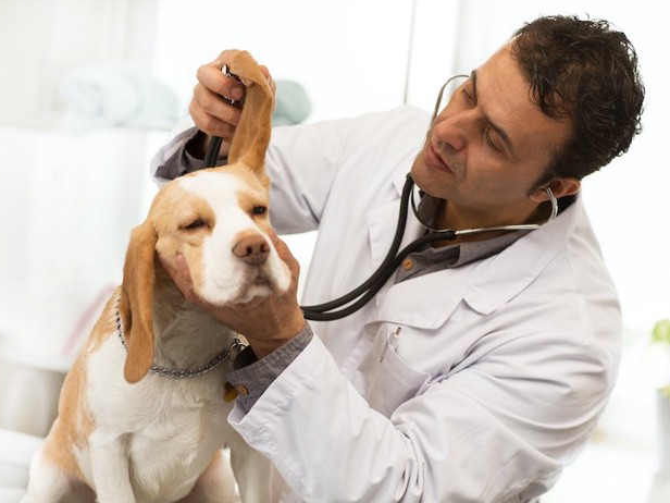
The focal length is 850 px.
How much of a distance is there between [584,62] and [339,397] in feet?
1.91

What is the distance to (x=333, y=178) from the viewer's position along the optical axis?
1516 millimetres

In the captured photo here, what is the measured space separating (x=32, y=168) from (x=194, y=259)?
160 centimetres

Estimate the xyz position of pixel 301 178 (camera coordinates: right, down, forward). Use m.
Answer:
(-0.06, -0.13, 1.47)

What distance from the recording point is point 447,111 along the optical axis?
1.28 m

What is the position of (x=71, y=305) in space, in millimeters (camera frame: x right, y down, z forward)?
(-765, 156, 2454)

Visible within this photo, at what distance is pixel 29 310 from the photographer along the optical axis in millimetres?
2399

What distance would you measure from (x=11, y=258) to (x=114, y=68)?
0.61 metres

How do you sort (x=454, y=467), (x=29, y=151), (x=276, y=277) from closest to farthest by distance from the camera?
(x=276, y=277), (x=454, y=467), (x=29, y=151)

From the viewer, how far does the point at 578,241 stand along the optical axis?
4.35 ft

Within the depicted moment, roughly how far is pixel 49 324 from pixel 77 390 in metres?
1.37

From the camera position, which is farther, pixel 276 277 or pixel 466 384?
pixel 466 384

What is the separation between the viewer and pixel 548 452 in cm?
121

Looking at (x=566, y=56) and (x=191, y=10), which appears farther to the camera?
(x=191, y=10)

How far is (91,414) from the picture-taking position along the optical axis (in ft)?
3.44

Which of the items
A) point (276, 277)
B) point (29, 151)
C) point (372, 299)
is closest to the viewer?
point (276, 277)

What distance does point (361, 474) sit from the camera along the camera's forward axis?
3.49 ft

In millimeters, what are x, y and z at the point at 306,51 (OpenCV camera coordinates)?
(-82, -566, 2401)

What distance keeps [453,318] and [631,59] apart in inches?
18.1

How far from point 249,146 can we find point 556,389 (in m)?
0.53

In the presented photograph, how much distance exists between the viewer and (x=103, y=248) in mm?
2509

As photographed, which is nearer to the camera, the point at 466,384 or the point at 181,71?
the point at 466,384

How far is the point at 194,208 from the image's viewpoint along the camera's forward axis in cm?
94
